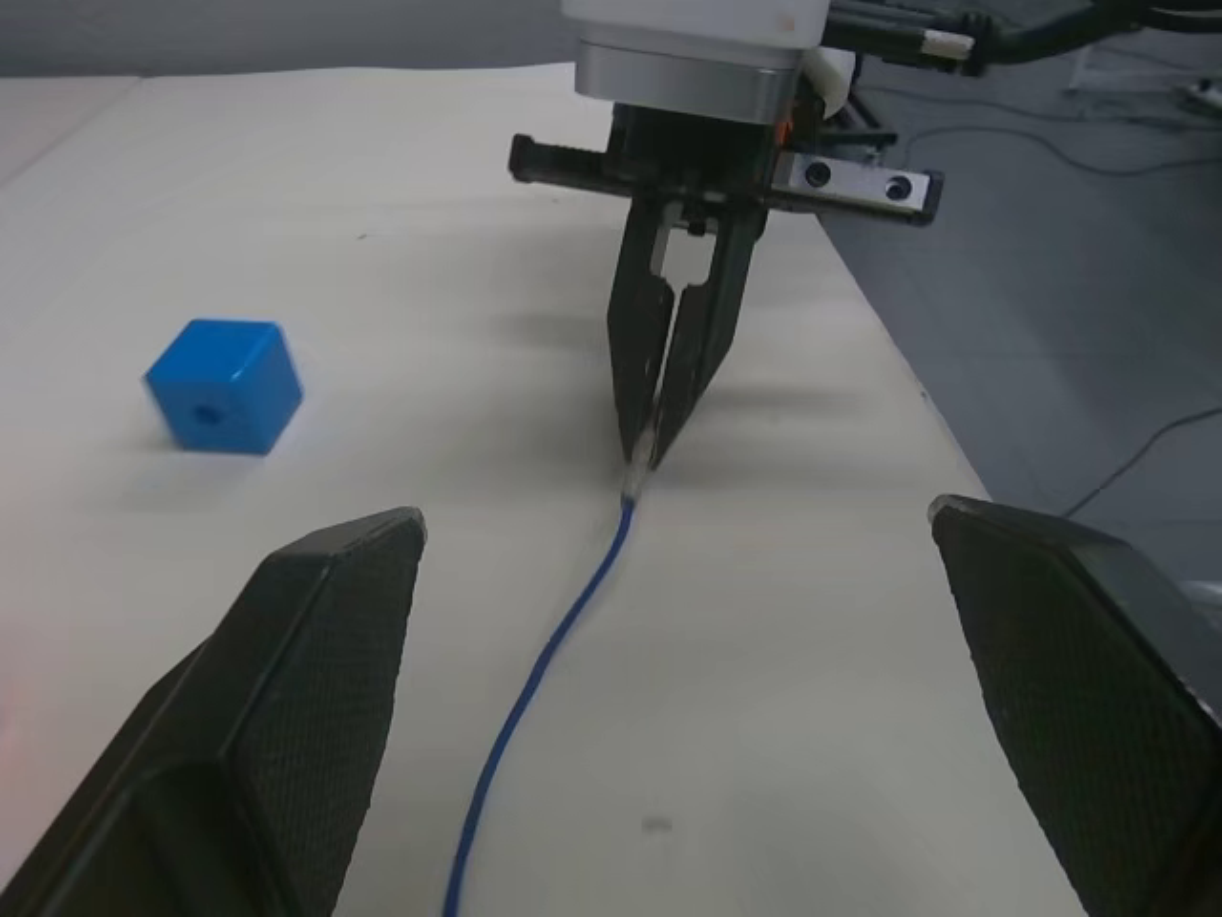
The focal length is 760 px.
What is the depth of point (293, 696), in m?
0.063
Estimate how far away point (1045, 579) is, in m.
0.075
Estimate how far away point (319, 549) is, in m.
0.077
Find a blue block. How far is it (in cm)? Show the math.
Location: (222, 383)
Endpoints: (220, 450), (225, 322)
Apparent span = sqrt((225 - 220)^2 + (450 - 322)^2) = 128 px
Physical span ≈ 3.8 cm
Depth = focal length * physical span / apparent span = 760 * 3.8 / 128 = 22.6 cm
